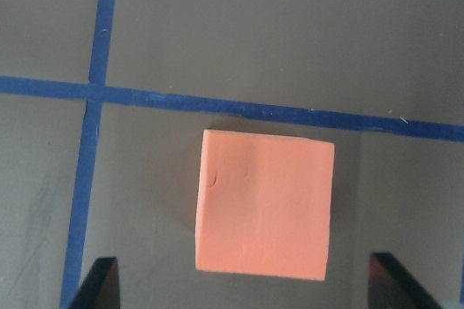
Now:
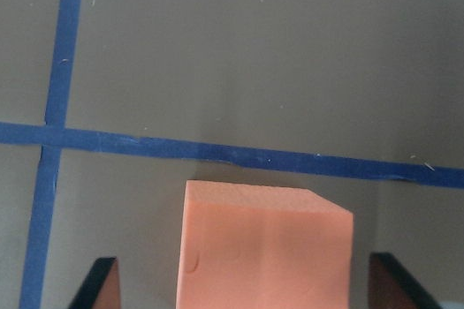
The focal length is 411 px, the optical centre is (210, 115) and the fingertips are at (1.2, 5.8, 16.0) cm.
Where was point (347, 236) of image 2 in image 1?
[329, 161]
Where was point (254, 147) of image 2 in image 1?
[258, 103]
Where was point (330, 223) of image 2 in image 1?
[315, 152]
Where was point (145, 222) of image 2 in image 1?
[170, 163]
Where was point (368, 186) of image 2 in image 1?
[353, 136]
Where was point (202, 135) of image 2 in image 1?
[217, 93]
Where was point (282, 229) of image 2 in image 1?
[278, 155]
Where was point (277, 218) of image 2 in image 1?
[275, 147]
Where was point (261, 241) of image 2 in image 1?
[263, 163]
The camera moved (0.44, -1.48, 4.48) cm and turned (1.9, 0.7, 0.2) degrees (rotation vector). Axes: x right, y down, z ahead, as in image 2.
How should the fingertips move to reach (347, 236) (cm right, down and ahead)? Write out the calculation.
Match in image 1: (329, 161)
Lens distortion: small
Without the rotation = (329, 161) rotated by (-1.9, -0.7, -0.2) degrees = (324, 174)
Shift in y = 174 - 236 = -62 px
Pixels from centre = 174 - 115 = 59 px
Depth = (focal length * move down - pixels from centre * move ahead) / shift = (411 * (-1.48) - 59 * 4.48) / (-62) = (-608.28 - 264.32) / (-62) = -872.6 / (-62) = 14.1 cm
Right of the camera = (x - centre x) * depth / focal length = (347 - 210) * 14.1 / 411 = 4.7 cm
Down from the camera = (y - centre y) * depth / focal length = (236 - 115) * 14.1 / 411 = 4.2 cm
From the fingertips = (right, down, depth) - fingertips = (4.7, 4.2, 14.1) - (1.2, 5.8, 16.0) = (3.5, -1.6, -1.9) cm
Would closing now pinch that exact spot? maybe
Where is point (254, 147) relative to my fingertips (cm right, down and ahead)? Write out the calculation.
Match in image 1: (258, 103)
Lens distortion: small
Without the rotation = (258, 103) rotated by (-1.9, -0.7, -0.2) degrees = (253, 116)
Shift in y = 116 - 147 = -31 px
Pixels from centre = 116 - 115 = 1 px
Depth = (focal length * move down - pixels from centre * move ahead) / shift = (411 * (-1.48) - 1 * 4.48) / (-31) = (-608.28 - 4.48) / (-31) = -612.76 / (-31) = 19.8 cm
Right of the camera = (x - centre x) * depth / focal length = (254 - 210) * 19.8 / 411 = 2.1 cm
Down from the camera = (y - centre y) * depth / focal length = (147 - 115) * 19.8 / 411 = 1.5 cm
From the fingertips = (right, down, depth) - fingertips = (2.1, 1.5, 19.8) - (1.2, 5.8, 16.0) = (0.9, -4.3, 3.8) cm
Would closing now pinch that exact spot? no
